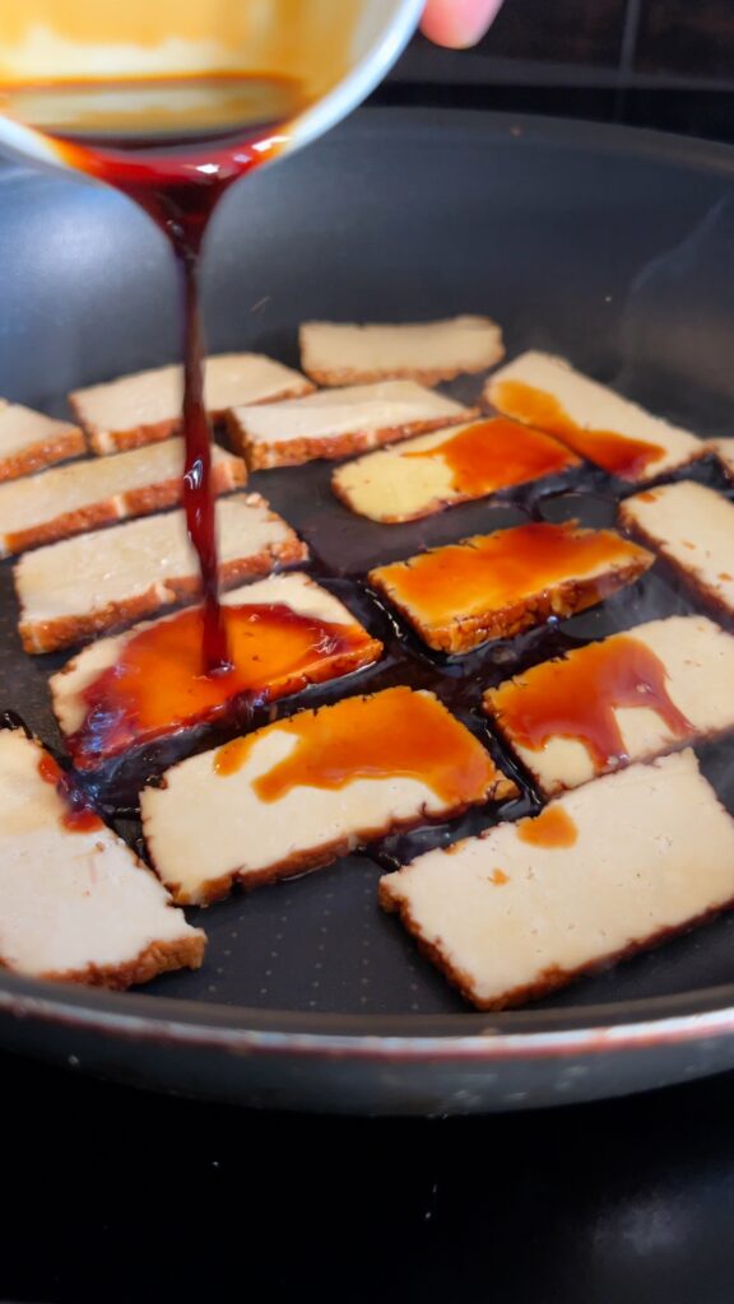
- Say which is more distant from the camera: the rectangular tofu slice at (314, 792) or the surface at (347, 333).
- Farther: the surface at (347, 333)
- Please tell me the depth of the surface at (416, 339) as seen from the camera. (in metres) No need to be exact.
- I'd estimate 0.48 m.
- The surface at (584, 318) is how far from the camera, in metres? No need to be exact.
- Around 0.49 m.
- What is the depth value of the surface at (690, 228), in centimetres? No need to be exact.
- It's about 47 cm away.
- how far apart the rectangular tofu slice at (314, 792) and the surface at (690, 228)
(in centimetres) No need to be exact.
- Straight line: 20 cm.
